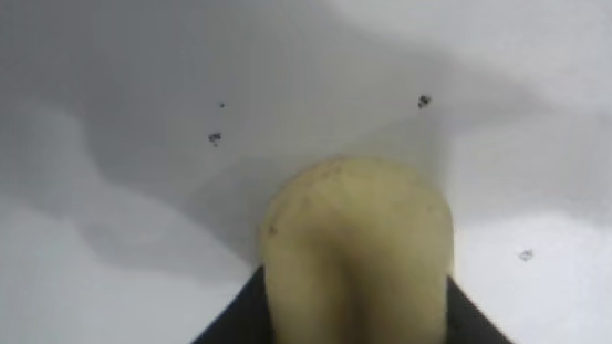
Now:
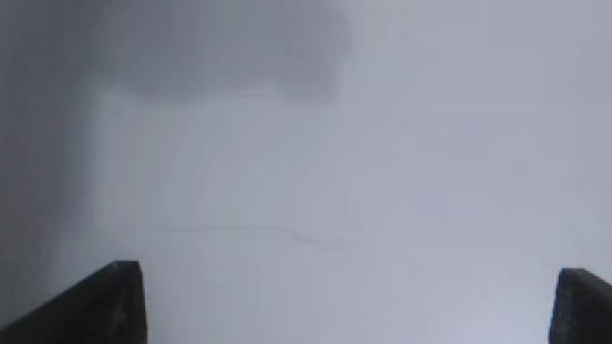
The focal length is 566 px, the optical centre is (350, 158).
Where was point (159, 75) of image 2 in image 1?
out of view
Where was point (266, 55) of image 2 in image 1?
out of view
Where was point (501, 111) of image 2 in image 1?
out of view
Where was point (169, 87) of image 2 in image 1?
out of view
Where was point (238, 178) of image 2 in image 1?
out of view
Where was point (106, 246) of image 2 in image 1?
out of view
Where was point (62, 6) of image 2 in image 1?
out of view
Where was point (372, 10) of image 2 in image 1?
out of view
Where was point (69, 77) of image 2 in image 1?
out of view
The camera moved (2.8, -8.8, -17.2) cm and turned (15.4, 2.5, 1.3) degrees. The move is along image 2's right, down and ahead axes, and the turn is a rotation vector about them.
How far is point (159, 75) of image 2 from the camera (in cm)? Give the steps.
Same point in image 1: out of view, so can't triangulate
Depth ≈ 30.5 cm
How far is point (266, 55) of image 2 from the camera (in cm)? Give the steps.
Same point in image 1: out of view, so can't triangulate
Depth ≈ 30.5 cm
